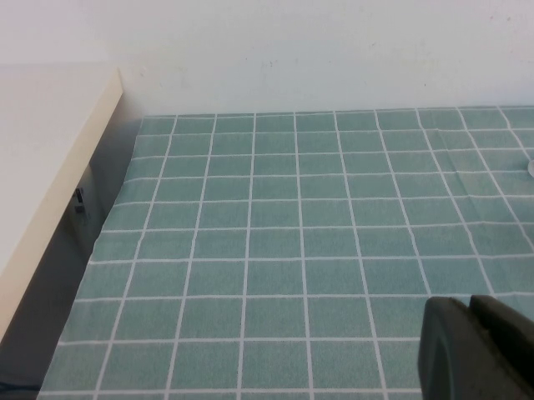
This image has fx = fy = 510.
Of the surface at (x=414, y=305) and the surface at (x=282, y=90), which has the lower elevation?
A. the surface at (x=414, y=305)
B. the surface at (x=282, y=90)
A
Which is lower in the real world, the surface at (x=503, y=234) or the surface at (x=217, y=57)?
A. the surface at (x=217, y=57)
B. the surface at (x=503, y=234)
B
